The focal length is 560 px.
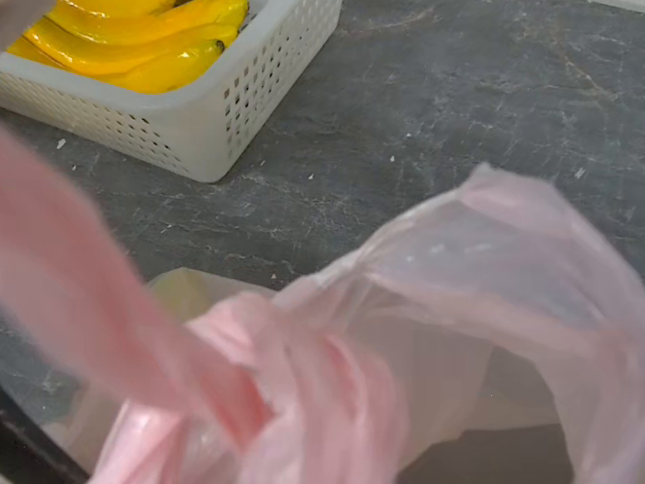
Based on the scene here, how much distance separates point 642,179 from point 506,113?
0.315 feet

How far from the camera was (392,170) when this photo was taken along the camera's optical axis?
15.07 inches

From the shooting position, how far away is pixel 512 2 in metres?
0.467

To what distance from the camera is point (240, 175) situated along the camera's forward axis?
396 mm

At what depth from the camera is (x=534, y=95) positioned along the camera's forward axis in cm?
40.5

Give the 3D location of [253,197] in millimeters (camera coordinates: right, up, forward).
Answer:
(-49, 29, 385)

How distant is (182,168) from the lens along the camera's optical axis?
14.98 inches

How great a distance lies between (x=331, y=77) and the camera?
44.5 cm

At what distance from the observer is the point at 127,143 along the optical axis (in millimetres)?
385

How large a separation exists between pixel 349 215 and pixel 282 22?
0.119 metres

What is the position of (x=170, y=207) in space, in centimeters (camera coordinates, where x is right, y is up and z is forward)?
(-10.7, 2.3, 38.8)

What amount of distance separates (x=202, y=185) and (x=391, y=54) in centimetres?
18.4

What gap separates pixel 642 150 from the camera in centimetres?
36.5

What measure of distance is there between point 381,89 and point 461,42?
78mm
